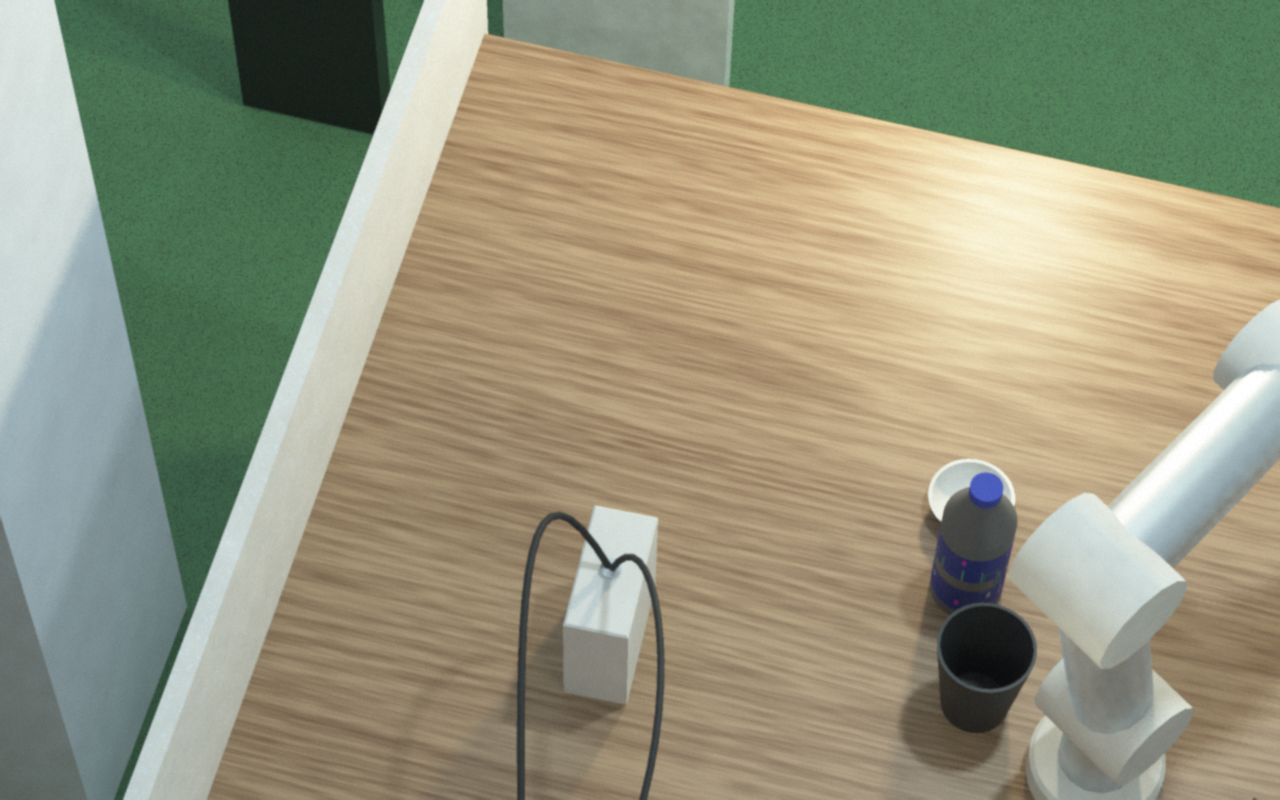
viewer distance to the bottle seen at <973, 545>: 9.7 feet
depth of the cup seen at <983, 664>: 9.9 feet
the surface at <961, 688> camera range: 9.6 feet
